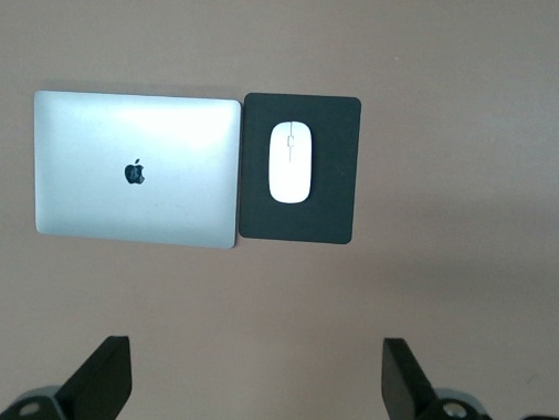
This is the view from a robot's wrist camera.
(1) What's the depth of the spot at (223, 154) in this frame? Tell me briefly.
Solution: The z-distance from the camera to the spot at (223, 154) is 603 mm.
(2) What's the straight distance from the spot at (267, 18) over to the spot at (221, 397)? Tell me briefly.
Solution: The 3D distance between the spot at (267, 18) and the spot at (221, 397) comes to 565 mm.
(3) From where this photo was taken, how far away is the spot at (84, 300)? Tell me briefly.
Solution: The distance between the lens and the spot at (84, 300) is 660 mm.
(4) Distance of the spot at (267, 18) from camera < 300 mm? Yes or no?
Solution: No
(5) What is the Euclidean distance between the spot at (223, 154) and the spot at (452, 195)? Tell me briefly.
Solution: The distance from the spot at (223, 154) to the spot at (452, 195) is 327 mm.
